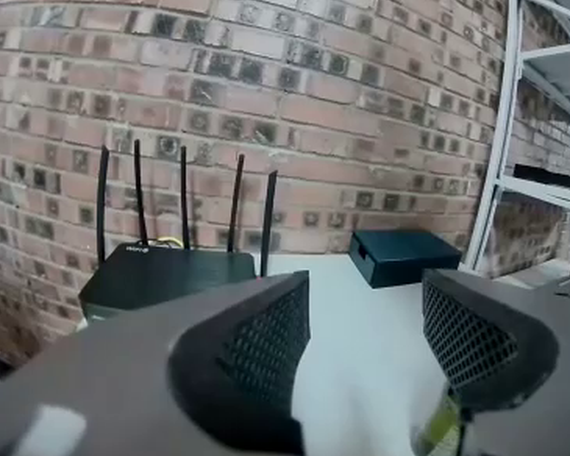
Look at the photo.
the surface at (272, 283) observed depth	9.3 cm
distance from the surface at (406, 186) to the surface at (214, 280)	48.4 cm
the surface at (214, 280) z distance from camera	39.4 cm
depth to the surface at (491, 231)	66.0 cm
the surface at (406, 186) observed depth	55.1 cm
